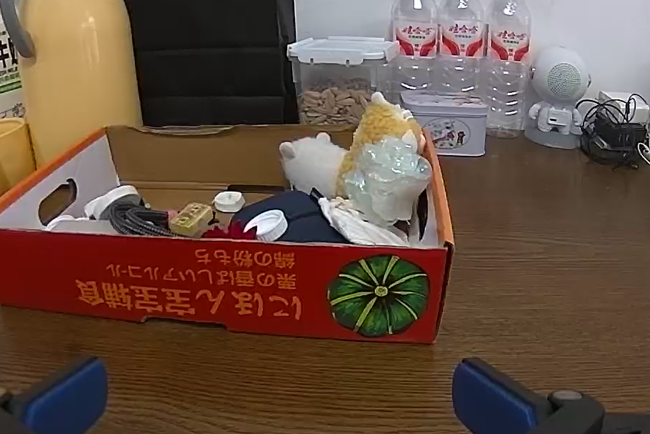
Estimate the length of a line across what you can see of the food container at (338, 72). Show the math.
Physical size ≈ 10.9 cm
Opposite edges: (294, 80), (385, 80)
Size in the image = 385 − 294 = 91 px
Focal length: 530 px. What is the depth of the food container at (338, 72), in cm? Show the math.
Distance = focal length × physical size / size in the image = 530 × 10.9 / 91 = 63.5 cm
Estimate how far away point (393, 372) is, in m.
0.302
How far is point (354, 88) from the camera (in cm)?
60.4
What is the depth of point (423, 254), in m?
0.288
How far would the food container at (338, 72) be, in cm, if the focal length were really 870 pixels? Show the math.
Distance = focal length × physical size / size in the image = 870 × 10.9 / 91 = 104.2 cm
